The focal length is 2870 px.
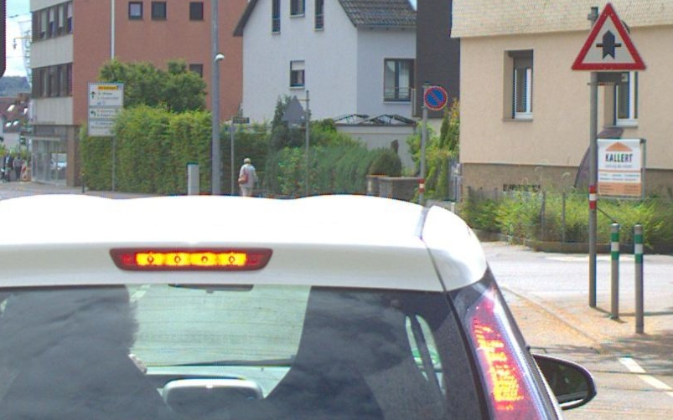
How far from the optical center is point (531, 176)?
187 feet

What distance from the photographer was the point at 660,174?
164 ft

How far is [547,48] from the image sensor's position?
56.2m

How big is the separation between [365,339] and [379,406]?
13cm

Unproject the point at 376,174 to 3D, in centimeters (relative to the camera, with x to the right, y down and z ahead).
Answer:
(109, -96, 7821)

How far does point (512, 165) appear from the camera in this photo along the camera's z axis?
57593mm

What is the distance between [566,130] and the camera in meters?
55.6

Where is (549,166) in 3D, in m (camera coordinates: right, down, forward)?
(4.17, -0.85, 56.27)

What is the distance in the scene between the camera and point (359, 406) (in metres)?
5.15

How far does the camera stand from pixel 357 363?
5.20 metres

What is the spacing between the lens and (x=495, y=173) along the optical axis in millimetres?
58264

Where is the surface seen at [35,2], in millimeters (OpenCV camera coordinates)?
(-3154, -2155, 30038)

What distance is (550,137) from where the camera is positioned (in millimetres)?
56172
